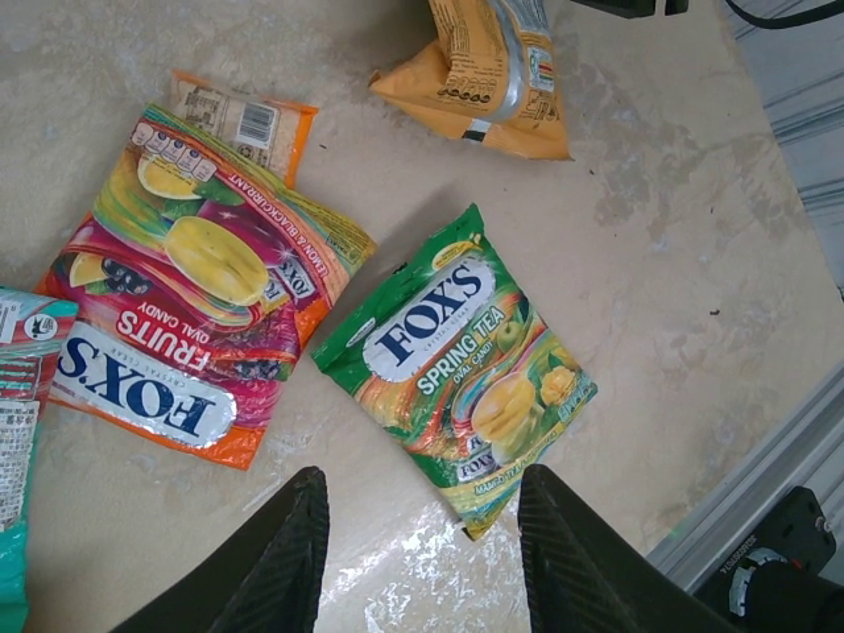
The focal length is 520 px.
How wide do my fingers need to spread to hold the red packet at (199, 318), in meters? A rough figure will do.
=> Around 0.12 m, I'd say.
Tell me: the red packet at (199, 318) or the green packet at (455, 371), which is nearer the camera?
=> That would be the red packet.
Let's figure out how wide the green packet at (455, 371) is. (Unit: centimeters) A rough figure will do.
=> Approximately 15 cm.
